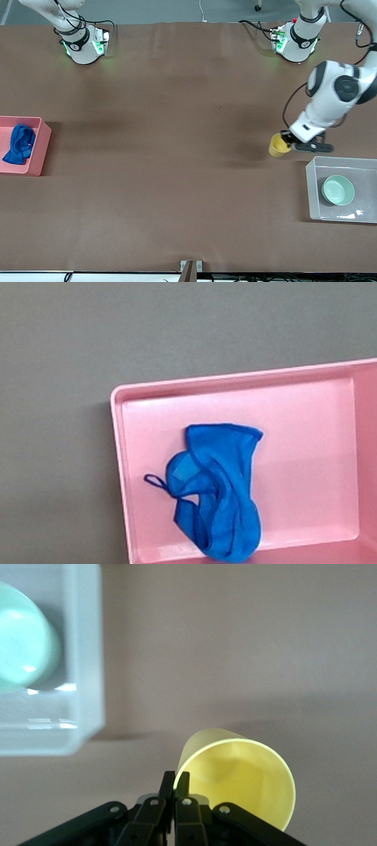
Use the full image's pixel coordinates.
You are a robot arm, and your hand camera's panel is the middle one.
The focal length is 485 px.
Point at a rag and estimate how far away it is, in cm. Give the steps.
Pixel: (222, 492)
Edges: (202, 551), (204, 424)
Size in pixels = √((204 - 202)² + (551 - 424)²) = 127 px
Actual size ≈ 16.1 cm
Depth = focal length · actual size / size in pixels = 485 · 16.1 / 127 = 61.5 cm
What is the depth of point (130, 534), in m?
0.566
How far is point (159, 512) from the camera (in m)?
0.638
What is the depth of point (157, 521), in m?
0.640
